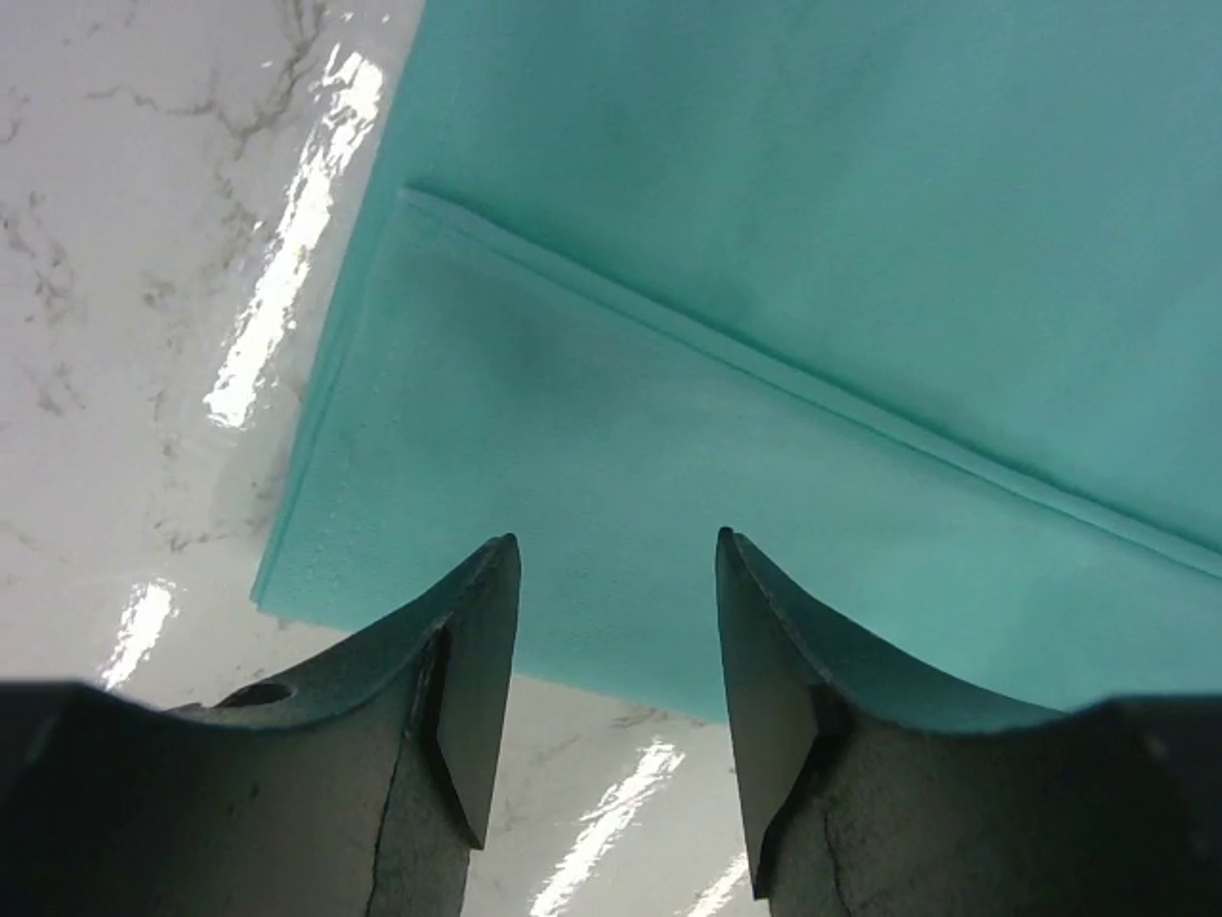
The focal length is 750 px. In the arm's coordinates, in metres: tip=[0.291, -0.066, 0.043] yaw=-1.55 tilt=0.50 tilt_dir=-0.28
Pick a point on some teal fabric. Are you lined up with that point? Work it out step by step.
Teal fabric: at (842, 281)
Where the gripper would land: (591, 480)
Offset right in the image ≈ 0.058 m
Offset up in the image ≈ 0.046 m
Image right, in the arm's axes = (cos(yaw), sin(yaw)) = (cos(-1.55), sin(-1.55)) = (0.021, -1.000)
Image up, in the arm's axes = (-sin(yaw), cos(yaw)) = (1.000, 0.021)
Move = offset right × image right + offset up × image up = 0.058 × (0.021, -1.000) + 0.046 × (1.000, 0.021) = (0.047, -0.057) m
Target = tip + move = (0.291, -0.066) + (0.047, -0.057) = (0.338, -0.123) m
Length of the move = √(0.047² + (-0.057)²) = 0.074 m
Lined up (within 0.02 m)? 0.074 ≥ 0.02, so no
